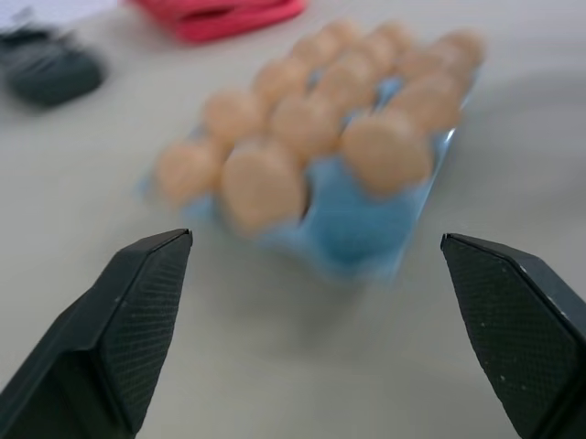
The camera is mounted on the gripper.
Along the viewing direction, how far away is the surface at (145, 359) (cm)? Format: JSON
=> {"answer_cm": 6.9}
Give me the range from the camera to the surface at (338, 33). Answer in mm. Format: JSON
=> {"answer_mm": 287}
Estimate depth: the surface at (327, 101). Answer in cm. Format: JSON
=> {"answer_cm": 21.0}
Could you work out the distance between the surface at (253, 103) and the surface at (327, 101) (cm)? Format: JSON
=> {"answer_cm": 4.7}
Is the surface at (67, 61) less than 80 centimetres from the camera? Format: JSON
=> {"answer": true}
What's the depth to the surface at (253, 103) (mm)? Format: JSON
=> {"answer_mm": 223}
